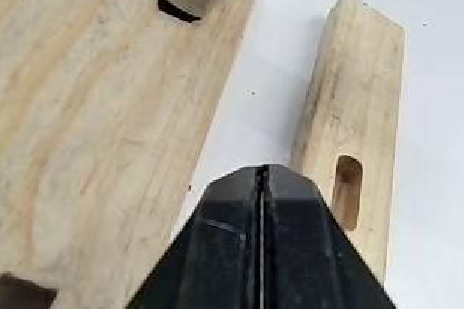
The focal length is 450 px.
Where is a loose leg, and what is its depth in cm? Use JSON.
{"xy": [353, 101], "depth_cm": 17.7}
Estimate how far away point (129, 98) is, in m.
0.138
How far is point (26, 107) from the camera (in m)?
0.124
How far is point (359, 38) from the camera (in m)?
0.199
